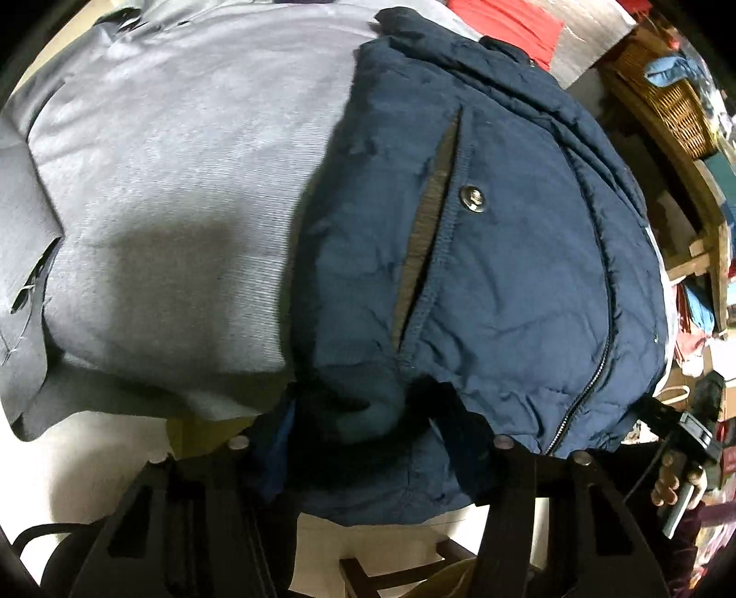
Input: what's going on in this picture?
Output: a navy padded garment is laid out on a grey cloth, with black gripper jaws at the bottom edge and a cluttered wooden shelf off to the right.
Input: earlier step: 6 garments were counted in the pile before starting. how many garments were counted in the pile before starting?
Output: 6 garments
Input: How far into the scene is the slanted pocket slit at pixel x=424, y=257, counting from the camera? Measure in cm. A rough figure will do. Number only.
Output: 12
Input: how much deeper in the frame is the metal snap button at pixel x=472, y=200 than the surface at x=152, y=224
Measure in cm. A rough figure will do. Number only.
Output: 3
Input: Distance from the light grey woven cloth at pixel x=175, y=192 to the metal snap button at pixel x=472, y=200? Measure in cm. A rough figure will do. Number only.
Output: 15
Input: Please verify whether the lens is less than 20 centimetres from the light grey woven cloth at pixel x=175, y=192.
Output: Yep.
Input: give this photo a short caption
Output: padded navy garment spread on grey cloth
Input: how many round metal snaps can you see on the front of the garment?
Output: just one
